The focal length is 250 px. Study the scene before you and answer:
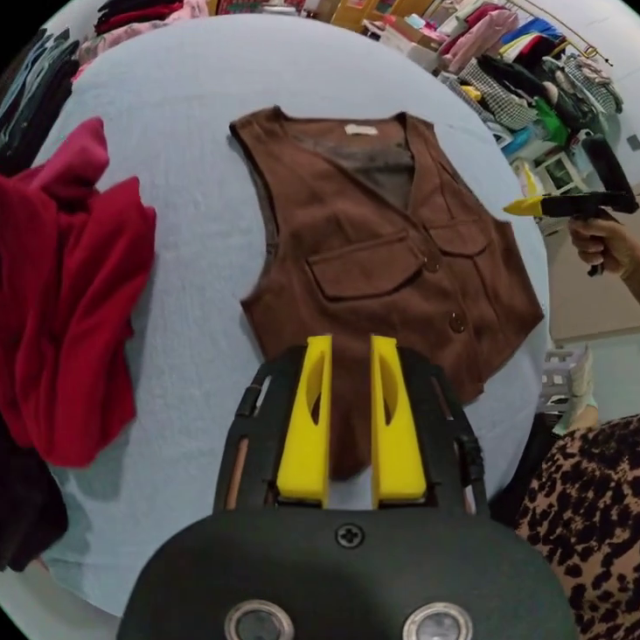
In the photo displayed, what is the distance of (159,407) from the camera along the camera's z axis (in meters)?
0.20

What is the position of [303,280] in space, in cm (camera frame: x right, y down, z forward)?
(-1.7, -4.0, 25.1)

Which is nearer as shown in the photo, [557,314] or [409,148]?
[409,148]

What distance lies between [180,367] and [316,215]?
20.8 centimetres

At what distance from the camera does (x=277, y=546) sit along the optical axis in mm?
40

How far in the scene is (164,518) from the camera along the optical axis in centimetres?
17.1

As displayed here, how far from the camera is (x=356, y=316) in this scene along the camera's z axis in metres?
0.26

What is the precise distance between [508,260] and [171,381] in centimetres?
51.4

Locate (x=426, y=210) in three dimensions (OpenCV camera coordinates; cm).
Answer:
(14.7, -16.0, 31.5)

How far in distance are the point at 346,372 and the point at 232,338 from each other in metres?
0.12

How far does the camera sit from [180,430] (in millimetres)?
199

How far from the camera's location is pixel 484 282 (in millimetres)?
319

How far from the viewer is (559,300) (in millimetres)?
1667

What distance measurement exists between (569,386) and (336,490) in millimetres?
1753

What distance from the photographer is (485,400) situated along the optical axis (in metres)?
0.29

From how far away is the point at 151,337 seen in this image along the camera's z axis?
8.27 inches

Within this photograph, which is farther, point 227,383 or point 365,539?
point 227,383

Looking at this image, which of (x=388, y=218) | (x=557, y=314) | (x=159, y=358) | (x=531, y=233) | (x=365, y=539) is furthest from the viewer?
(x=557, y=314)

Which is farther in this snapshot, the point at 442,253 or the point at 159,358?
the point at 442,253

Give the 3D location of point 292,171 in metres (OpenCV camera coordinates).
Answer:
(-0.036, -0.177, 0.268)

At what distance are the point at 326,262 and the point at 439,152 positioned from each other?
1.095ft

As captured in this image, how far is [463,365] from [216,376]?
0.940 ft

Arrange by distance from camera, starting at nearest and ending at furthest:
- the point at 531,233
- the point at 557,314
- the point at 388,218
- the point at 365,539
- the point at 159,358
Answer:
1. the point at 365,539
2. the point at 159,358
3. the point at 388,218
4. the point at 531,233
5. the point at 557,314
